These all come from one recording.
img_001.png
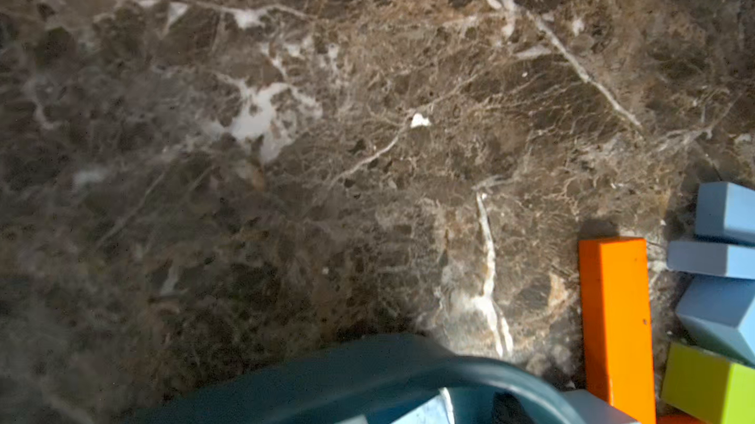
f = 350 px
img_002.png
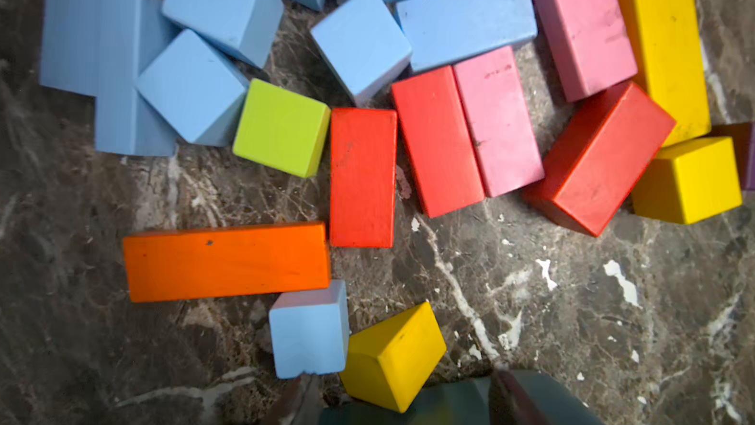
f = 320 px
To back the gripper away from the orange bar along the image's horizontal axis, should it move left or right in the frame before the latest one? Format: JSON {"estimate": "left"}
